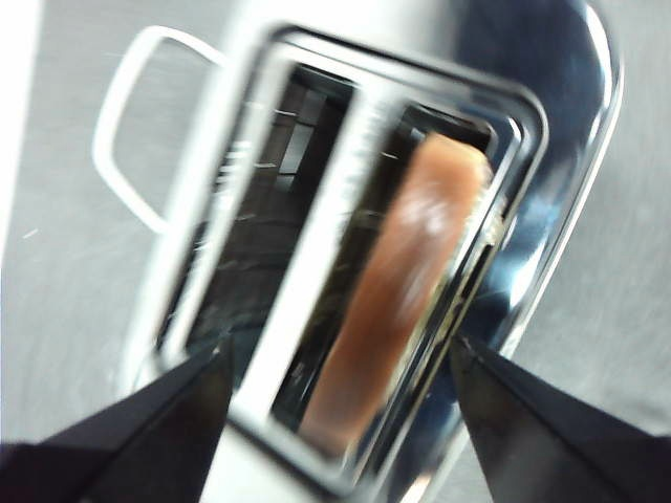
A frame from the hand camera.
Question: how far away is the slice at (404, 283) from the camera in this shot
A. 50.1 cm B. 13.7 cm C. 21.1 cm D. 32.5 cm
Answer: B

Question: Is pixel (589, 18) set back farther from the camera than pixel (237, 73)?
A. No B. Yes
Answer: A

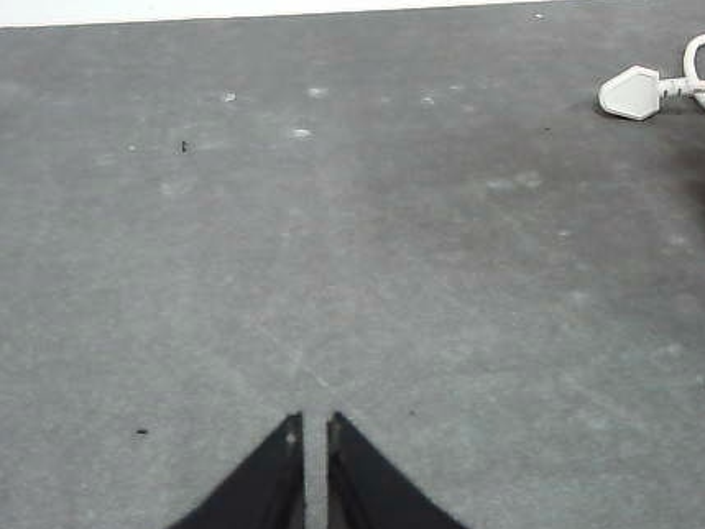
Question: how far away is the white plug at (636, 92) from the camera in this shot
A. 24.6 cm B. 50.4 cm
Answer: B

Question: Is pixel (704, 245) set back farther from the camera than pixel (248, 69)?
A. Yes B. No
Answer: B

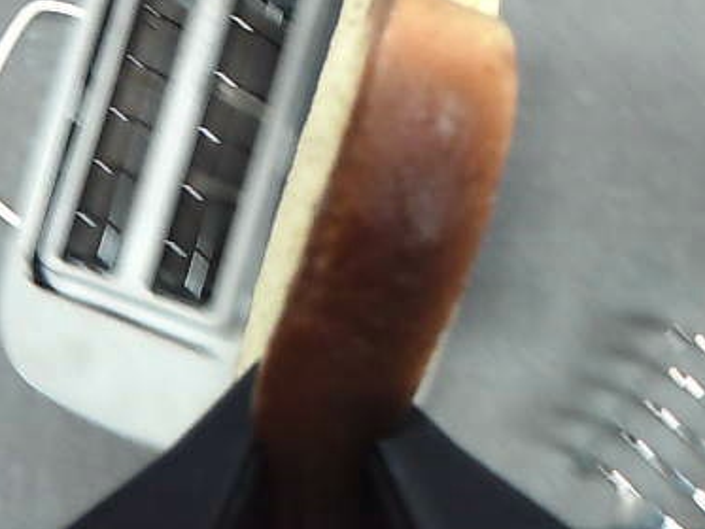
Question: how far away is pixel (324, 382) from the camera in this shot
A. 9.3 cm B. 4.7 cm C. 18.3 cm
Answer: A

Question: Is the toaster at (189, 148) set back farther from the camera than pixel (369, 187)?
A. No B. Yes
Answer: B

